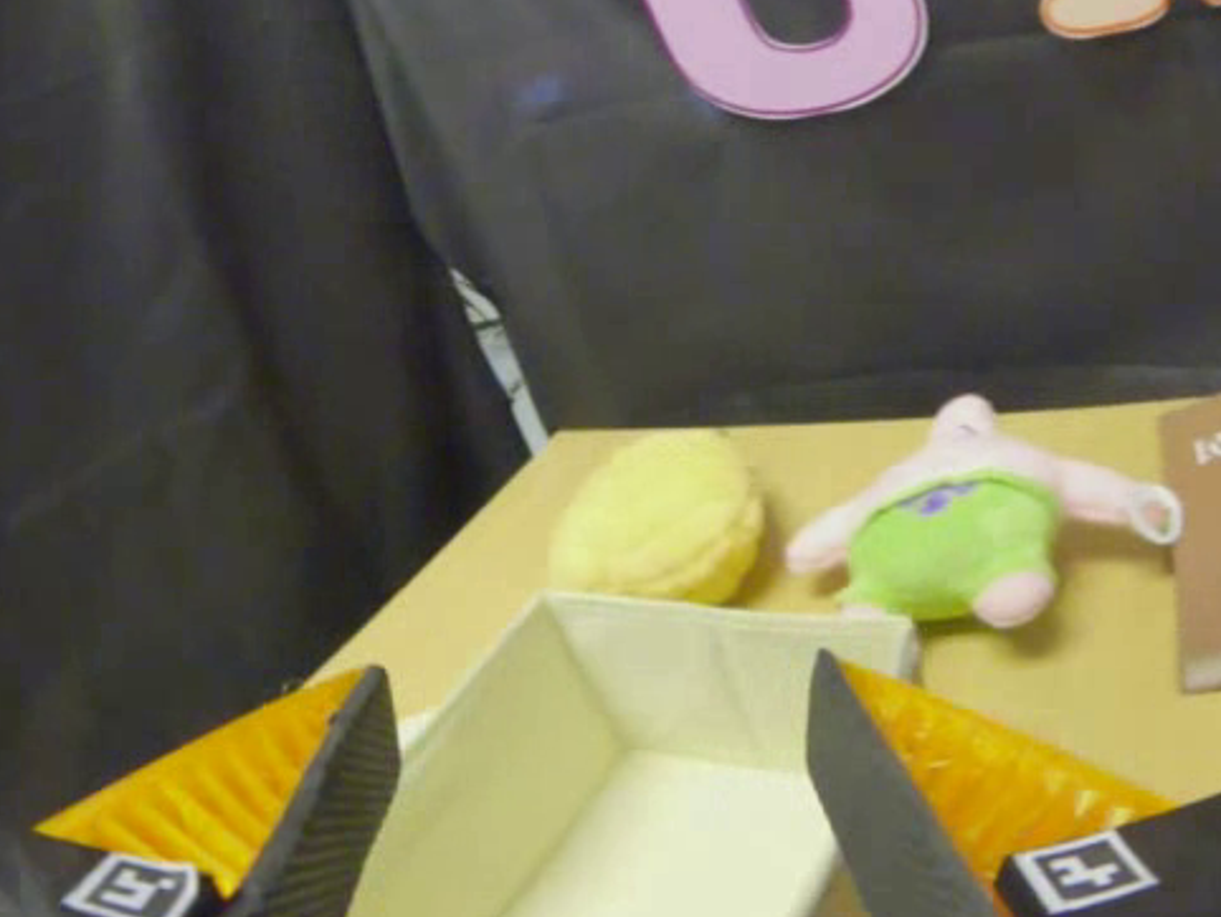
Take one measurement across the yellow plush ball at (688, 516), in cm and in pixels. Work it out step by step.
True size ≈ 15.1 cm
Edges: (567, 507), (769, 523)
Size in pixels = √((769 − 567)² + (523 − 507)²) = 203 px
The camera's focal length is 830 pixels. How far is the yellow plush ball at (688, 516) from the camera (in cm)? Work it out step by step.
Distance from the camera = focal length × true size ÷ size in pixels = 830 × 15.1 ÷ 203 = 61.7 cm
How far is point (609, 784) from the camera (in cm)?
43.1
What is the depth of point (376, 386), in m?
0.953
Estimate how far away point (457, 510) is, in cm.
103.4
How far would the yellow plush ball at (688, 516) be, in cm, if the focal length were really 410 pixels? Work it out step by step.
Distance from the camera = focal length × true size ÷ size in pixels = 410 × 15.1 ÷ 203 = 30.5 cm
